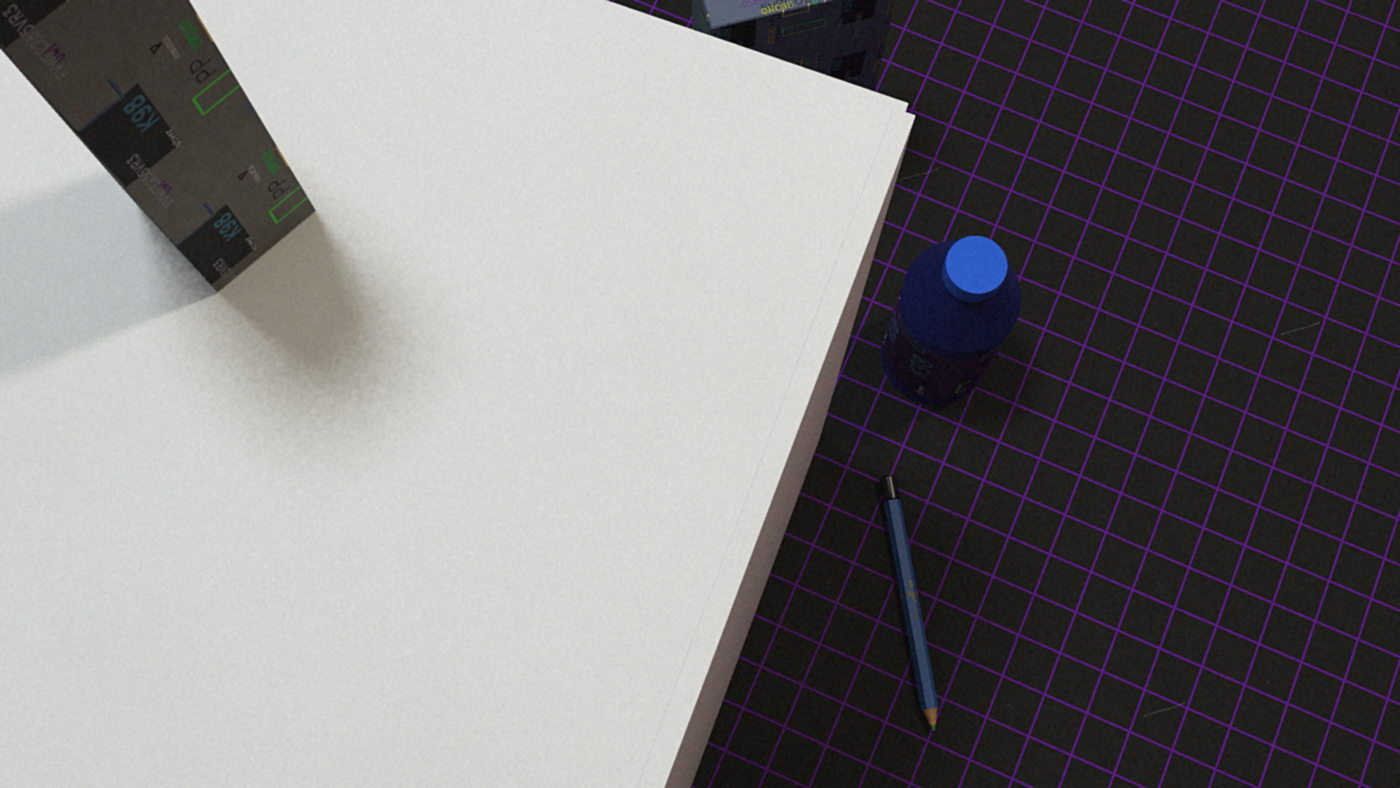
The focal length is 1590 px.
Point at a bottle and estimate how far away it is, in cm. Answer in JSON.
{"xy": [950, 320], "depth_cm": 79.9}
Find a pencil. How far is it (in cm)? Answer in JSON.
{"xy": [909, 598], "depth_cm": 87.0}
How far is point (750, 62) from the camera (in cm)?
51.1
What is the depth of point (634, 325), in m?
0.486
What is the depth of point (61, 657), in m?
0.458
